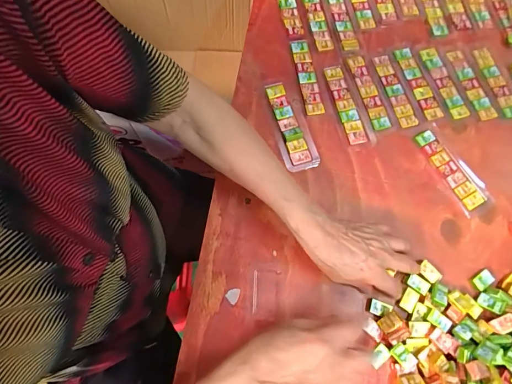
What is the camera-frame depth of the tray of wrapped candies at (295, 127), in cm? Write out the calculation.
Edge pixels: (271, 83), (306, 170)
Actual span across the view ~ 12.7 cm
Span in pixels = sqrt((306 - 271)**2 + (170 - 83)**2) = 94 px
Focal length ~ 330 px
Distance = focal length * actual span / span in pixels = 330 * 12.7 / 94 = 44.6 cm
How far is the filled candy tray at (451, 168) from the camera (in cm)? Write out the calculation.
Edge pixels: (426, 129), (480, 206)
Actual span across the view ~ 12.6 cm
Span in pixels = sqrt((480 - 426)**2 + (206 - 129)**2) = 94 px
Distance = focal length * actual span / span in pixels = 330 * 12.6 / 94 = 44.2 cm
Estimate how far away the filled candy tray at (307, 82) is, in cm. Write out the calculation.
Edge pixels: (297, 40), (316, 115)
Actual span across the view ~ 11.0 cm
Span in pixels = sqrt((316 - 297)**2 + (115 - 40)**2) = 77 px
Distance = focal length * actual span / span in pixels = 330 * 11.0 / 77 = 47.1 cm
